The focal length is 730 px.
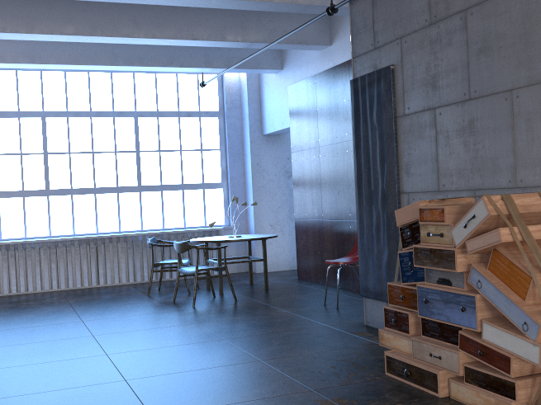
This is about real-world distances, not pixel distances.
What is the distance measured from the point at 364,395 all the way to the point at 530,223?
62.0 inches

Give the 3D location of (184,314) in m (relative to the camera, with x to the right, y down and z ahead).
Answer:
(-1.02, 1.35, 8.86)

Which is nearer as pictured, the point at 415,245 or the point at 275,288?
the point at 415,245

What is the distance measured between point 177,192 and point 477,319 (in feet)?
31.1

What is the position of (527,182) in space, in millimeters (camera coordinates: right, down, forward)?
(1780, -138, 4962)

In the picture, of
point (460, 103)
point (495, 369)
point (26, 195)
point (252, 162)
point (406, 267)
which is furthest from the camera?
point (252, 162)

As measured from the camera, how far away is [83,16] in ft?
30.3

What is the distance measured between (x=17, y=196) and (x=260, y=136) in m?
4.24

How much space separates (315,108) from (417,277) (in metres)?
6.12

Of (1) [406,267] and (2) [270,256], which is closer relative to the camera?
(1) [406,267]

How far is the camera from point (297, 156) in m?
11.7

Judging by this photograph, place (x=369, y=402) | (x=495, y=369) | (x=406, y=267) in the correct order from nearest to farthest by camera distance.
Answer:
(x=495, y=369)
(x=369, y=402)
(x=406, y=267)

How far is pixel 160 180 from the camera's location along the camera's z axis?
1322 cm

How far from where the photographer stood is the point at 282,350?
21.1ft

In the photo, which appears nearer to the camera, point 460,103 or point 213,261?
point 460,103

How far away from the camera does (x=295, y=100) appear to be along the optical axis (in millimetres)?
11669

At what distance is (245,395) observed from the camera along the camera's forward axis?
504cm

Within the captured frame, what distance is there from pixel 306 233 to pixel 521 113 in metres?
6.71

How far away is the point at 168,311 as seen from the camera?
30.3 ft

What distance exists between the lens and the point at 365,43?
7.13 meters

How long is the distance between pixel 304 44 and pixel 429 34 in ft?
14.3

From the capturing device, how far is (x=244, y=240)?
34.2ft

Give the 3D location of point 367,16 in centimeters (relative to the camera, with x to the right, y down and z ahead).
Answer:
(94, -182, 707)
